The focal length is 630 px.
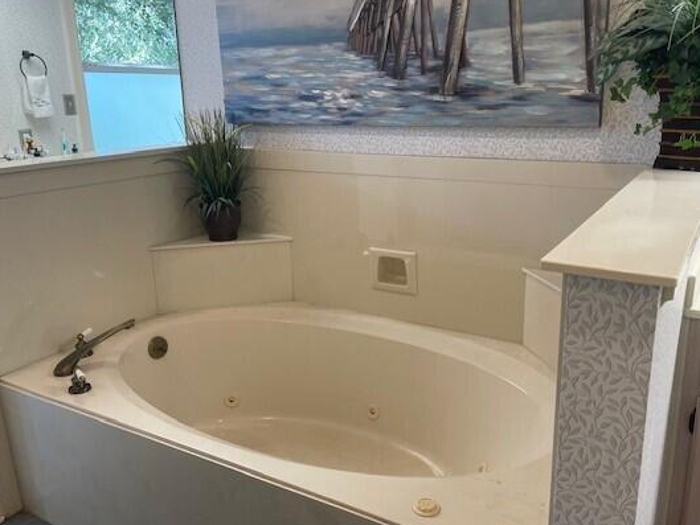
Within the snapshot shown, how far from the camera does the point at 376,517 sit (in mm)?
1326

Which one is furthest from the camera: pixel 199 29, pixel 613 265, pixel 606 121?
pixel 199 29

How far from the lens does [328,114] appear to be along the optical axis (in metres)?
2.40

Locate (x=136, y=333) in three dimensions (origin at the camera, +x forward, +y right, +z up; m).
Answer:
(2.40, -0.80, -0.27)

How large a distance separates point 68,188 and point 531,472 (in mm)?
1776

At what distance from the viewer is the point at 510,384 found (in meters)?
1.90

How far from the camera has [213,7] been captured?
8.55ft

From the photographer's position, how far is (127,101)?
3.47m

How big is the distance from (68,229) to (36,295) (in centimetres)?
25

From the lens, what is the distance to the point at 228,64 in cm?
262

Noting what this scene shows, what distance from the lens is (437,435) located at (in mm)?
2167

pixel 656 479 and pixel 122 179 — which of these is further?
pixel 122 179

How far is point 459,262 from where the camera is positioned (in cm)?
222

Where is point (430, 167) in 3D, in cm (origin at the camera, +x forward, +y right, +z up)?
(220, 28, 33)

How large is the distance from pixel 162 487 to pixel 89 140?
2.43m

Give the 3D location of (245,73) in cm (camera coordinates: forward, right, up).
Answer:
(258, -42, 77)

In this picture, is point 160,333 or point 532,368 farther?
point 160,333

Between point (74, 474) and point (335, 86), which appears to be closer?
point (74, 474)

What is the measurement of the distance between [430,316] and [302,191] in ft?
2.39

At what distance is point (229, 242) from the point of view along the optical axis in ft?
8.65

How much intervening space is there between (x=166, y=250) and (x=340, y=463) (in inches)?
43.2

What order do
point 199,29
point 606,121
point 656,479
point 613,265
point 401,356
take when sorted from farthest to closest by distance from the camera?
point 199,29
point 401,356
point 606,121
point 656,479
point 613,265

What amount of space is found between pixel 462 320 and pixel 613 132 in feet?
2.66
